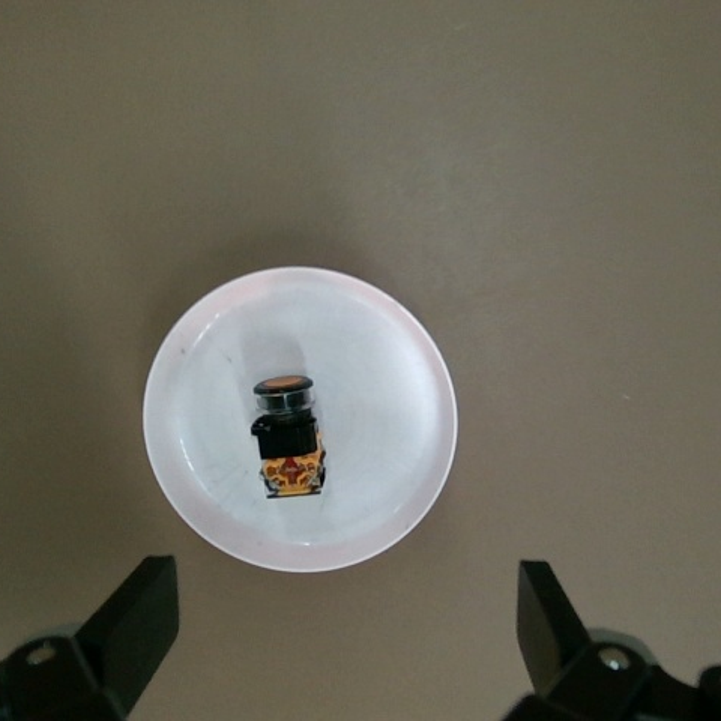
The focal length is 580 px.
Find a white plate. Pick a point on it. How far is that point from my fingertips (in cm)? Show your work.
Where the fingertips would meet: pixel (353, 574), depth ≈ 16.4 cm
White plate: pixel (319, 323), depth ≈ 34.0 cm
Ahead = object depth - fingertip depth = 34.0 - 16.4 = 17.6 cm
Right of the fingertips ≈ -3.1 cm
Down from the fingertips ≈ -8.3 cm
Straight-line distance = √(ahead² + right² + down²) = √(17.6² + (-3.1)² + (-8.3)²) = 19.7 cm
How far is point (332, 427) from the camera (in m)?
0.349
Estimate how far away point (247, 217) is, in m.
0.335
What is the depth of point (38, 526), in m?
0.358
